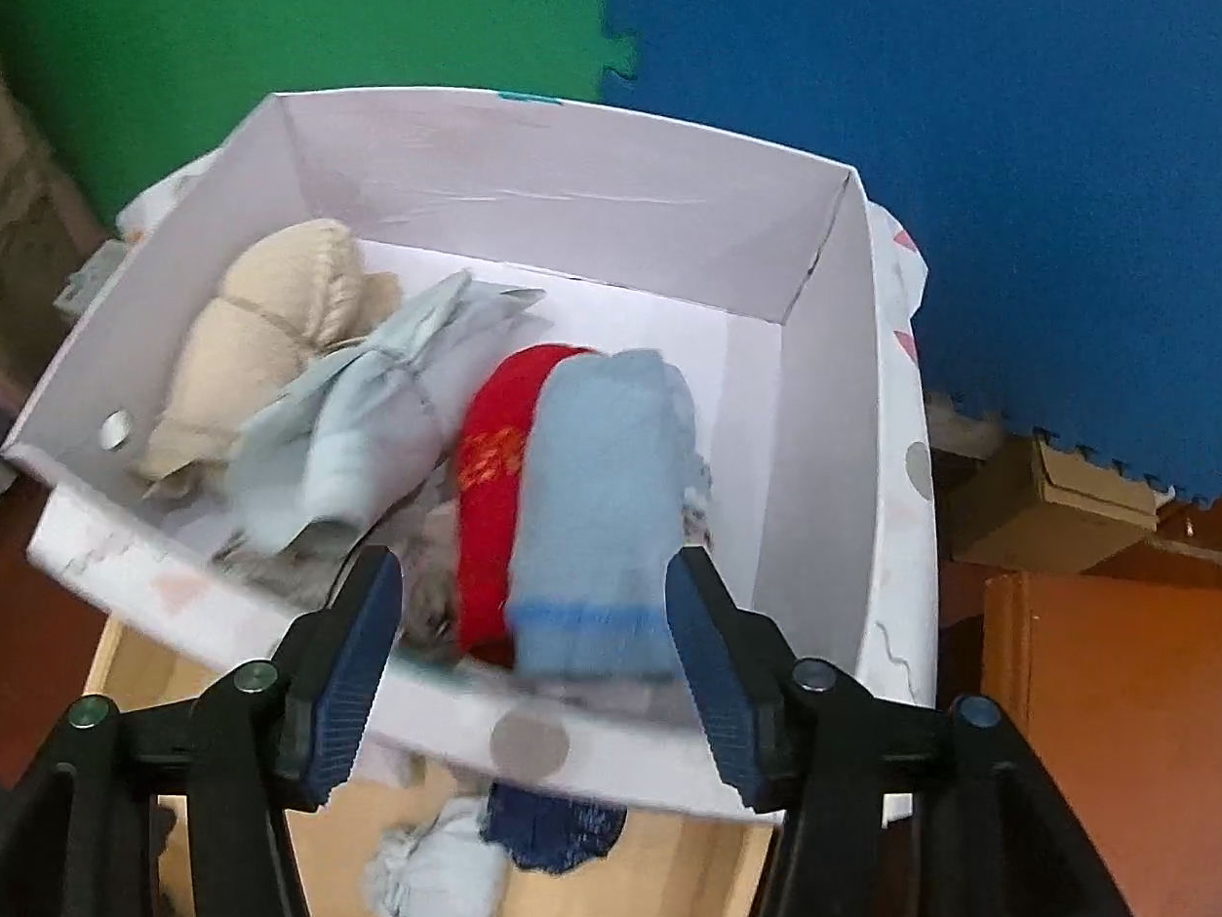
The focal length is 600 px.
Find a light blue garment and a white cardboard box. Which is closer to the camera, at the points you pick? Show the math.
Light blue garment: pixel (358, 431), depth: about 19.9 cm
White cardboard box: pixel (748, 259), depth: about 28.0 cm
Compare the depths: 19.9 < 28.0
Closer: light blue garment
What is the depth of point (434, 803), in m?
0.31
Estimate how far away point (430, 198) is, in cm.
30.8
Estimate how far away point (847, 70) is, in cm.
31.5
